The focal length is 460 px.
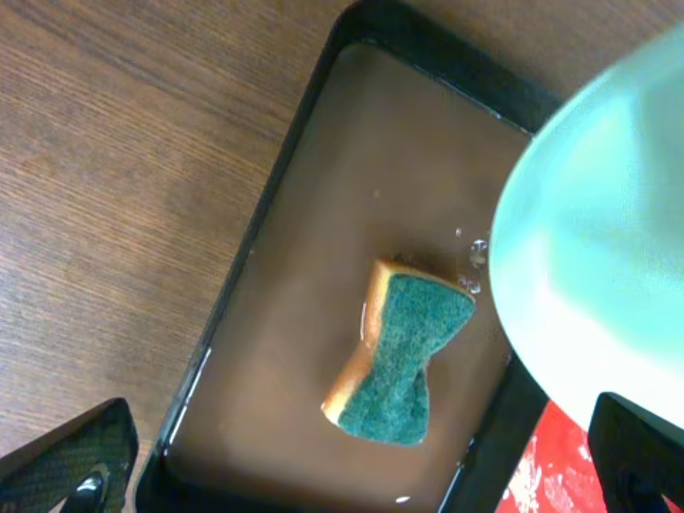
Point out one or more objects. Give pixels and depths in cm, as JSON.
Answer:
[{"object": "black tray", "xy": [294, 257], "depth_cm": 25.2}, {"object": "red tray", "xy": [557, 456], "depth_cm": 30.3}]

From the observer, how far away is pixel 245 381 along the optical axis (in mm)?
256

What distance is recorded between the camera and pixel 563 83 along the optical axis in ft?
0.886

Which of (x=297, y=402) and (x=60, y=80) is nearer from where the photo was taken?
(x=60, y=80)

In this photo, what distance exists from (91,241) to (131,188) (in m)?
0.032

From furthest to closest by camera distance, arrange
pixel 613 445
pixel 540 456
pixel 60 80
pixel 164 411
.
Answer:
pixel 540 456
pixel 164 411
pixel 60 80
pixel 613 445

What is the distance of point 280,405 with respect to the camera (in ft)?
0.859

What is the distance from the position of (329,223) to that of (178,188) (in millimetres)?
78

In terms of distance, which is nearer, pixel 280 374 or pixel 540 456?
pixel 280 374

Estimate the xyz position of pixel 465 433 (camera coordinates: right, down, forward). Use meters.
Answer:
(0.078, 0.112, 0.288)

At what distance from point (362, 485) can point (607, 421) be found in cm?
22.4

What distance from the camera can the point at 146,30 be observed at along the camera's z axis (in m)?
0.224

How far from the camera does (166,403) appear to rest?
250 mm

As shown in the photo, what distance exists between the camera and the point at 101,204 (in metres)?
0.231

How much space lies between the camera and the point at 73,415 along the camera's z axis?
0.242 m

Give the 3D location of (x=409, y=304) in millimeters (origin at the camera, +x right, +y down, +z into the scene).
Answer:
(34, 24, 233)

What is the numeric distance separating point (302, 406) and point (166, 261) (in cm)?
11.0

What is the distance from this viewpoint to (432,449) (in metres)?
0.285
